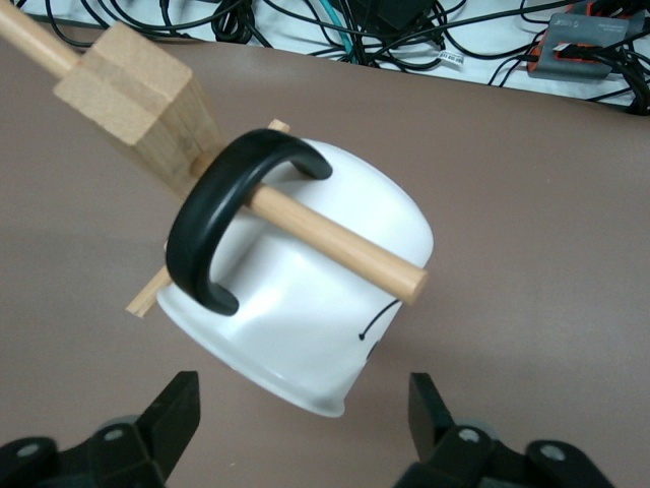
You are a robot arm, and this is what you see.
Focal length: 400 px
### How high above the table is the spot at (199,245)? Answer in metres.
Its height is 0.322 metres.

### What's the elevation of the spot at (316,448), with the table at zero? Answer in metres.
Its height is 0.000 metres.

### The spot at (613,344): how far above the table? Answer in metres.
Its height is 0.000 metres.

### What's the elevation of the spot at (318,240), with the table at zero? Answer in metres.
It's 0.325 metres up.

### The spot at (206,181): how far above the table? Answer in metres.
Its height is 0.323 metres.

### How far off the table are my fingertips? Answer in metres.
The drop is 0.255 metres.

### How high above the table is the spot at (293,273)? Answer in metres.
It's 0.291 metres up.

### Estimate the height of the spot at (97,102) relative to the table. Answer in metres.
It's 0.340 metres up.

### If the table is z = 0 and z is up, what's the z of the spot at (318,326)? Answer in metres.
Its height is 0.287 metres.

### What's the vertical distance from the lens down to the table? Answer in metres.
It's 0.429 metres up.

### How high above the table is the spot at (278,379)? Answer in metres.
It's 0.288 metres up.

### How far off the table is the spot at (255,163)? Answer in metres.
Its height is 0.324 metres.

